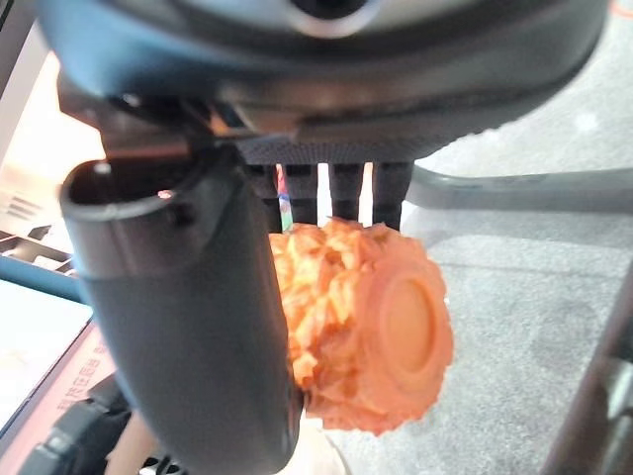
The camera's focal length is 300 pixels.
range delta the spot at (506, 331) minus the spot at (166, 443) - 427 mm
range delta the spot at (562, 153) minus the spot at (180, 451) - 442 mm
range delta the spot at (546, 313) minus the spot at (343, 306) - 365 mm
the spot at (386, 343) range from camera - 89 mm
real distance the spot at (562, 153) to the spot at (506, 331) - 314 mm
